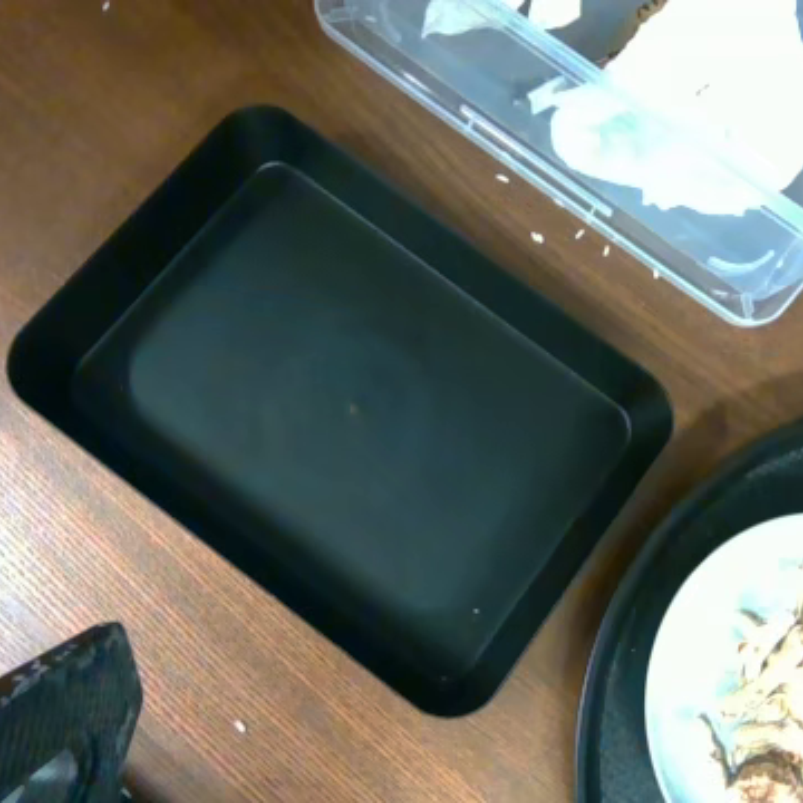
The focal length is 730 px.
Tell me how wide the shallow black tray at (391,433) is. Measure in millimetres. I'd estimate 198mm.
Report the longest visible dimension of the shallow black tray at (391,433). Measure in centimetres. close to 28cm
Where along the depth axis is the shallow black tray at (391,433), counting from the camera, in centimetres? Approximately 37cm.
